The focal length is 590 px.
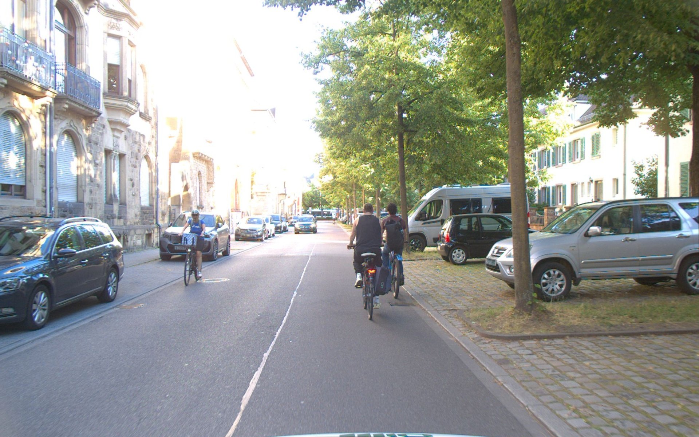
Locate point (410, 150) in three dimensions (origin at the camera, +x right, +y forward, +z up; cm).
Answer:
(193, 2039, 215)

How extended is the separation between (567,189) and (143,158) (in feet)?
91.8

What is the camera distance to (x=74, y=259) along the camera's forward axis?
925 centimetres

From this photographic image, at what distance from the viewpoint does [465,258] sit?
1749 cm

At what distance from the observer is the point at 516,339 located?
7247mm

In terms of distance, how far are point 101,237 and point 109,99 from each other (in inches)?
457

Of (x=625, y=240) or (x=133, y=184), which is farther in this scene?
(x=133, y=184)

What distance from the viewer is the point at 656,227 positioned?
34.0ft

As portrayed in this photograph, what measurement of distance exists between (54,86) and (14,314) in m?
10.9

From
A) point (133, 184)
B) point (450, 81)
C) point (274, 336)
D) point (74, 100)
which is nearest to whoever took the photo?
point (274, 336)

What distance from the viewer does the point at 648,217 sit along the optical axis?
11.8 meters

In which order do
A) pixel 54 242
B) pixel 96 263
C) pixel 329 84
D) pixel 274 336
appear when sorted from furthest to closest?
pixel 329 84, pixel 96 263, pixel 54 242, pixel 274 336

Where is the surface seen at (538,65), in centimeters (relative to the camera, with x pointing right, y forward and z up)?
(294, 946, 229)

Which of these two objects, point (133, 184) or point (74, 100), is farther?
point (133, 184)

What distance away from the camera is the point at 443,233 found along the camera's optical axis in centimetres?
1824

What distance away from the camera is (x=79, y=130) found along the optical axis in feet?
60.7

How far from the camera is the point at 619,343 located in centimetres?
678

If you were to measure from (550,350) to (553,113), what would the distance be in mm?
26044

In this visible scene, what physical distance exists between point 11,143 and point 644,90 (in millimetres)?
17653

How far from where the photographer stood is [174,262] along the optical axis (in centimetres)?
1922

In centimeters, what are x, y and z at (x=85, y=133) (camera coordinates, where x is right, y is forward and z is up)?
(-868, 1893, 249)

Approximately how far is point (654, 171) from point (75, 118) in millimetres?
23131

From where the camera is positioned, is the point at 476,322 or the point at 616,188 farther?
the point at 616,188
